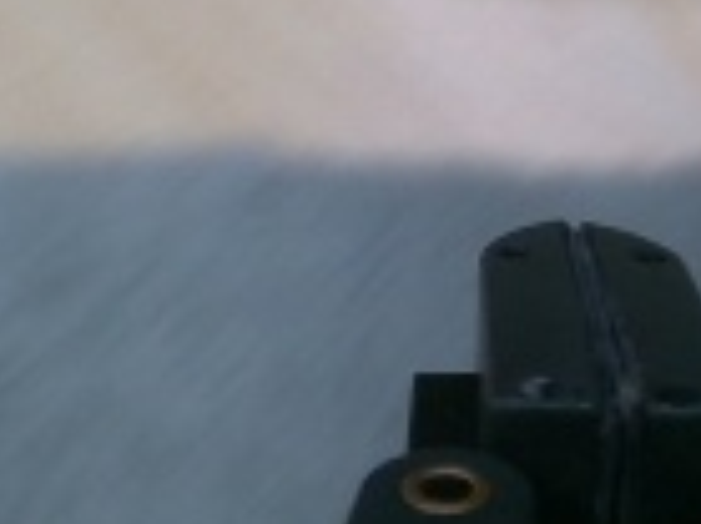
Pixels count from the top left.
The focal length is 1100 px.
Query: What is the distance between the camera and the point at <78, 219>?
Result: Estimated at 18.3 cm.
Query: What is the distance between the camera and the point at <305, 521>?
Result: Estimated at 15.4 cm.
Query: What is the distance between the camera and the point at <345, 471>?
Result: Estimated at 15.6 cm.
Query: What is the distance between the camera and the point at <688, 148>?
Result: Estimated at 16.9 cm.
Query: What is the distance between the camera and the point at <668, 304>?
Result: Estimated at 8.9 cm.
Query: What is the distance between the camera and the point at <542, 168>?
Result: Estimated at 17.2 cm.
